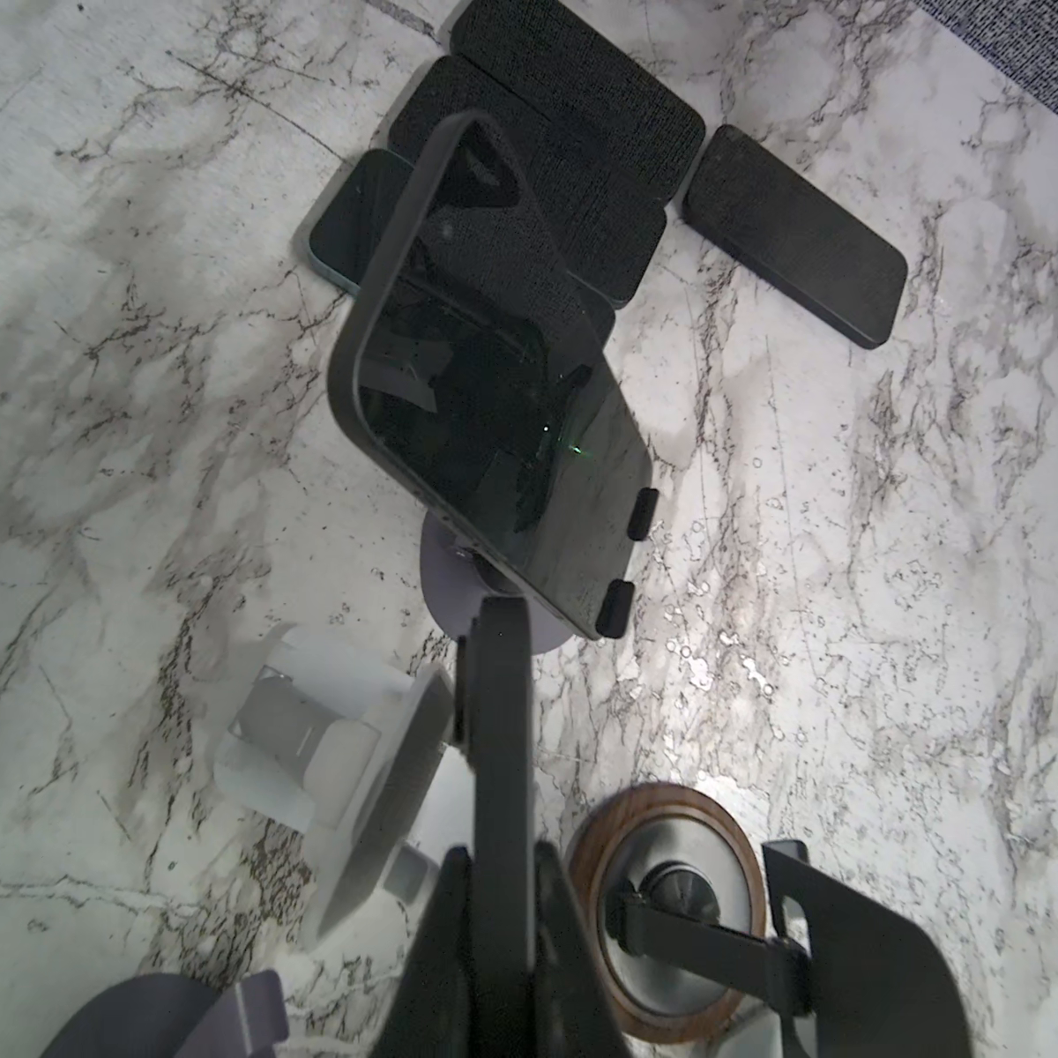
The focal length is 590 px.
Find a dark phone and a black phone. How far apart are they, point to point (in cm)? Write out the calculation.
Dark phone: at (757, 211), depth ~ 34.8 cm
Black phone: at (475, 394), depth ~ 13.2 cm
Difference in the image plane ~ 22.1 cm
Depth difference = 34.8 - 13.2 = 21.6 cm
Straight-line distance = sqrt(difference in the image plane**2 + depth difference**2) = sqrt(22.1**2 + 21.6**2) = 30.9 cm
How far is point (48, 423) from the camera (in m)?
0.239
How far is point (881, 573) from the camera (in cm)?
32.5
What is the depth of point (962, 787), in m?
0.309
